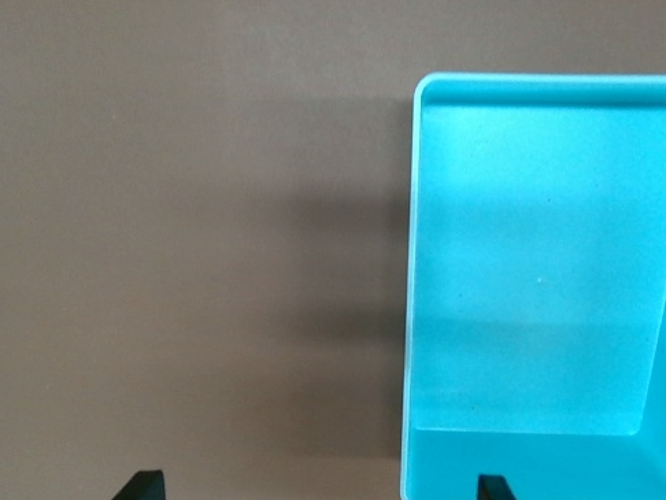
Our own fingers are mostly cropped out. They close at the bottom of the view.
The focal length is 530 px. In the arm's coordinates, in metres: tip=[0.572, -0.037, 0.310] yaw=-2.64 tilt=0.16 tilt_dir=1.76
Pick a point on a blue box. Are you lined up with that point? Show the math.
Blue box: pixel (596, 217)
Going straight down, the gripper lands at: (362, 267)
Gap right in the image ≈ 0.198 m
Gap up in the image ≈ 0.042 m
Image right, in the arm's axes = (cos(yaw), sin(yaw)) = (cos(-2.64), sin(-2.64)) = (-0.877, -0.481)
Image up, in the arm's axes = (-sin(yaw), cos(yaw)) = (0.481, -0.877)
Move = gap right · image right + gap up · image up = 0.198 · (-0.877, -0.481) + 0.042 · (0.481, -0.877) = (-0.153, -0.132) m
Goal = tip + move = (0.572, -0.037) + (-0.153, -0.132) = (0.419, -0.169) m
Length of the move = √((-0.153)² + (-0.132)²) = 0.202 m
Lined up (within 0.02 m)? 0.202 ≥ 0.02, so no
